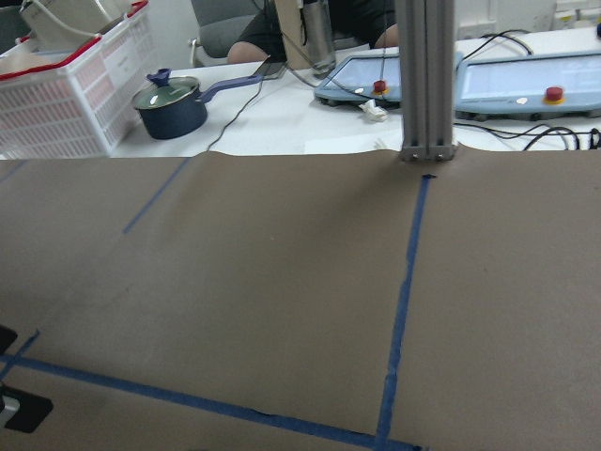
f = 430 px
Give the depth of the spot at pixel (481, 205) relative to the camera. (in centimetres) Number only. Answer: 50.4
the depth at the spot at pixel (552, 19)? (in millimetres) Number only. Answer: 2055
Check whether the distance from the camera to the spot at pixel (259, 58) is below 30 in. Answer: No.
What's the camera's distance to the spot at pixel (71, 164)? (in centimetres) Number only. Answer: 82.5
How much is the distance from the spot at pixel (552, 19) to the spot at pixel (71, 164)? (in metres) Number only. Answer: 2.217
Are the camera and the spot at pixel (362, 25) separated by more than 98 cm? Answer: Yes.
